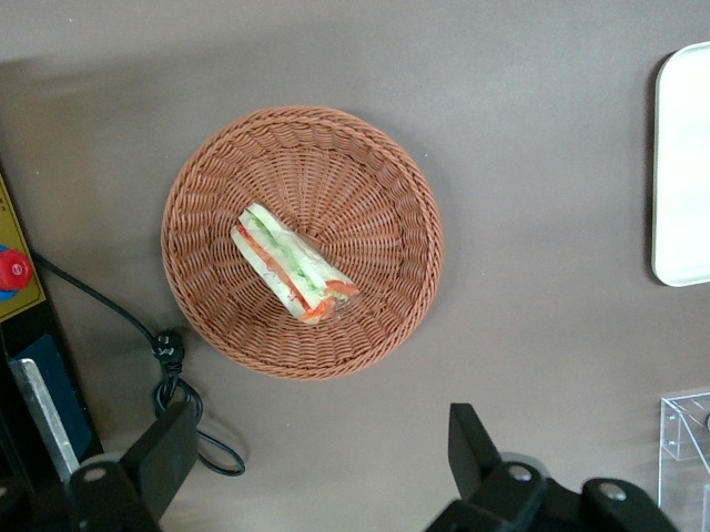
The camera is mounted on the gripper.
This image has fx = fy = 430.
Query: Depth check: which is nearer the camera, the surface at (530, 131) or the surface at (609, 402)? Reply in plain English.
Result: Out of the surface at (530, 131) and the surface at (609, 402), closest to the camera is the surface at (530, 131).
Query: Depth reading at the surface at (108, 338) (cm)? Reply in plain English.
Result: The range from the camera to the surface at (108, 338) is 52.9 centimetres.
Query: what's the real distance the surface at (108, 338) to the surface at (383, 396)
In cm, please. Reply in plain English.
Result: The vector from the surface at (108, 338) to the surface at (383, 396) has a length of 35.3 centimetres.
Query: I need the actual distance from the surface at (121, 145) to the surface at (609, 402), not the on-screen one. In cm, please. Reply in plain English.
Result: From the surface at (121, 145) to the surface at (609, 402) it is 67.8 centimetres.
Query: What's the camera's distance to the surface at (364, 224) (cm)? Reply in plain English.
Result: The distance between the lens and the surface at (364, 224) is 48.6 centimetres.
